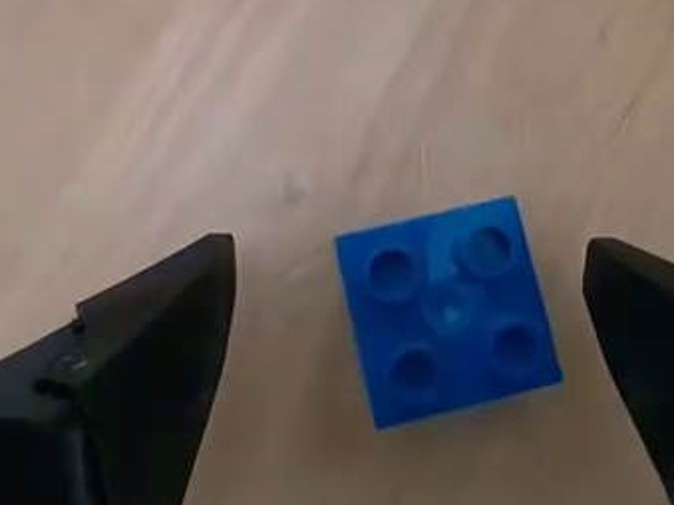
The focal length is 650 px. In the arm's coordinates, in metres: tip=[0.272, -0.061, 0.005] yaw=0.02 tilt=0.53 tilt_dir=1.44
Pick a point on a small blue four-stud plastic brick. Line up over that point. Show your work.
Small blue four-stud plastic brick: at (448, 309)
Spot straight below the gripper: (406, 273)
Error right in the picture ≈ 0.007 m
Error up in the picture ≈ -0.005 m
Picture right, in the arm's axes = (cos(yaw), sin(yaw)) = (cos(0.02), sin(0.02)) = (1.000, 0.020)
Picture up, in the arm's axes = (-sin(yaw), cos(yaw)) = (-0.020, 1.000)
Move = error right × picture right + error up × picture up = 0.007 × (1.000, 0.020) + (-0.005) × (-0.020, 1.000) = (0.007, -0.005) m
Target = tip + move = (0.272, -0.061) + (0.007, -0.005) = (0.279, -0.066) m
Length of the move = √(0.007² + (-0.005)²) = 0.009 m
Already lined up (within 0.02 m)? 0.009 < 0.02, so yes
